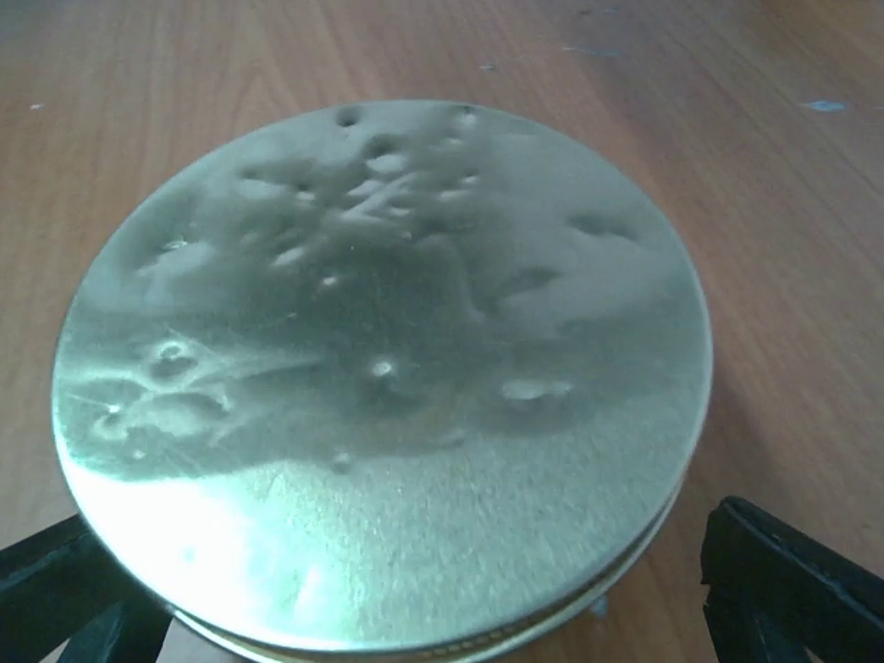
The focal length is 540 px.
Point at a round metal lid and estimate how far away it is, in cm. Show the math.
Location: (381, 376)
Edges: (54, 376), (710, 376)
Size in pixels = 710 − 54 = 656 px
Actual size ≈ 7.6 cm
Distance = focal length × actual size ÷ size in pixels = 540 × 7.6 ÷ 656 = 6.3 cm
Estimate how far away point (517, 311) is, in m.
0.066
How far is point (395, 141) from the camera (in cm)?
8.2
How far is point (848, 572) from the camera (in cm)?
6.6
